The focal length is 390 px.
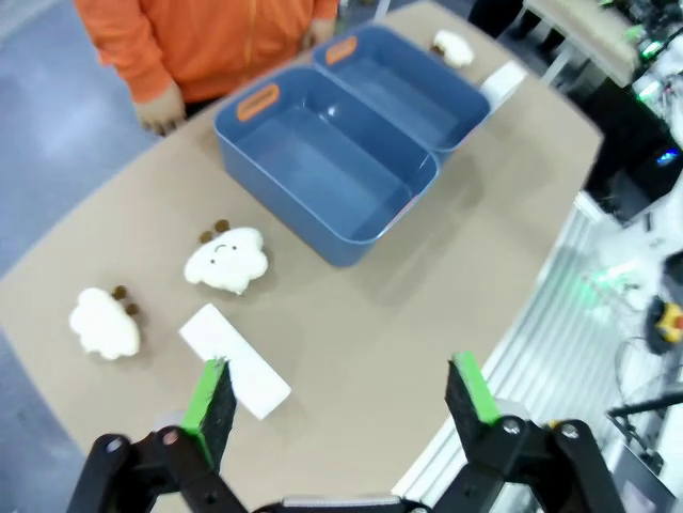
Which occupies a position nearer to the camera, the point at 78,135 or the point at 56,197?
the point at 56,197

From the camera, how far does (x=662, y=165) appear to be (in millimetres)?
1866

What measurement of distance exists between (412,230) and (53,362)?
0.549m

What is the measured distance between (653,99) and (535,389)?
4.646 feet

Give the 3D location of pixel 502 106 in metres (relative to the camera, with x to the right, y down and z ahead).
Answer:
(0.349, -0.338, 0.744)

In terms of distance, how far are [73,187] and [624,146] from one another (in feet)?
8.377

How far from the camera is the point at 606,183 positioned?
1844 mm

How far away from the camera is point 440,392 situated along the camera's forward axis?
19.17 inches

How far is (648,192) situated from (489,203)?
93.03 inches

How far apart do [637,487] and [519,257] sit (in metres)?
0.626

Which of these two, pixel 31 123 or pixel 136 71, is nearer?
pixel 136 71

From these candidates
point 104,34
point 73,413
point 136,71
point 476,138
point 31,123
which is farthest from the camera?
point 31,123

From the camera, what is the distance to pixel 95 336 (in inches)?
15.53

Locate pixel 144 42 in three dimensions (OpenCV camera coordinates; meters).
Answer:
(-0.311, -0.347, 0.486)

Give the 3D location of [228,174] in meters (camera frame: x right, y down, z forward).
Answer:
(-0.167, -0.130, 0.549)

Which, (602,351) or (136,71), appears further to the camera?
(602,351)

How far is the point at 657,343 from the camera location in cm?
75.1

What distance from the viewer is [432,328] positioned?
521 millimetres

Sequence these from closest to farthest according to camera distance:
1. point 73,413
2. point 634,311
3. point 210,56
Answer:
point 73,413 → point 210,56 → point 634,311

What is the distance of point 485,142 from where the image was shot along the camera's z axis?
2.245 feet

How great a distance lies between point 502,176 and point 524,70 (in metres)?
0.414

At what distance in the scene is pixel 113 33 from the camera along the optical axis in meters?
0.437

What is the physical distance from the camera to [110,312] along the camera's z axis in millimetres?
406
